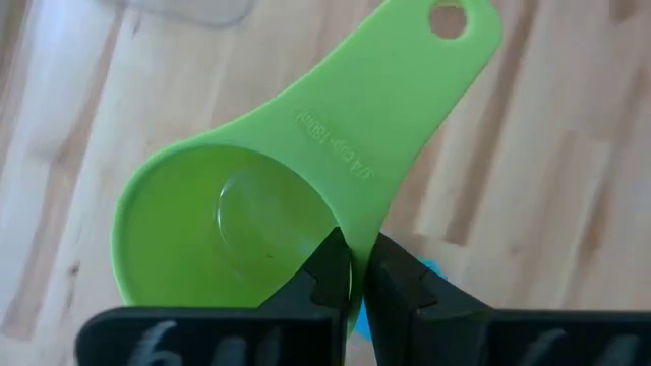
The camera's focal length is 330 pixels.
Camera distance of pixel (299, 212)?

Approximately 122 millimetres.

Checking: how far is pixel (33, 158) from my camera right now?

Approximately 255 millimetres.

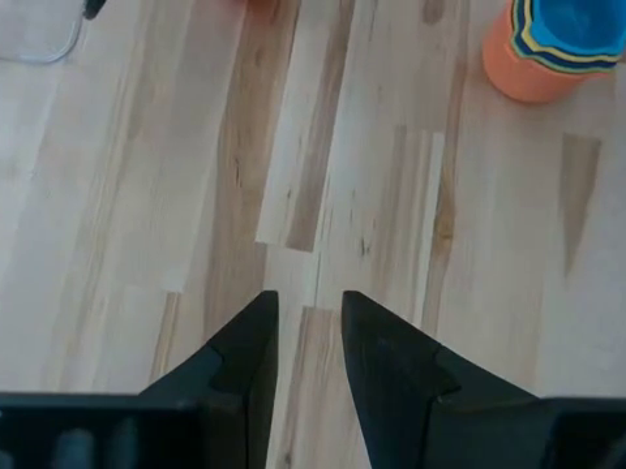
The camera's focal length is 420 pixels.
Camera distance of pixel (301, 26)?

Approximately 347 millimetres.

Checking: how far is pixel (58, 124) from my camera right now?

Approximately 314 millimetres.

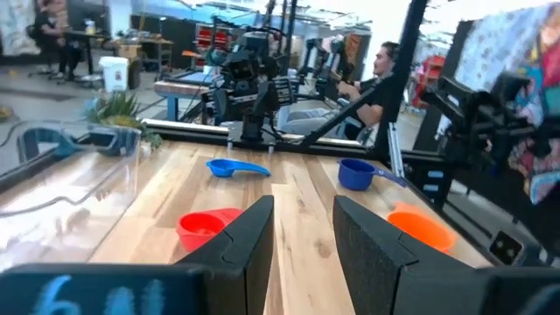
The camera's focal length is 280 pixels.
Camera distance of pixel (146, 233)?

Approximately 377 millimetres.

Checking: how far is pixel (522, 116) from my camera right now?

Approximately 705 millimetres.

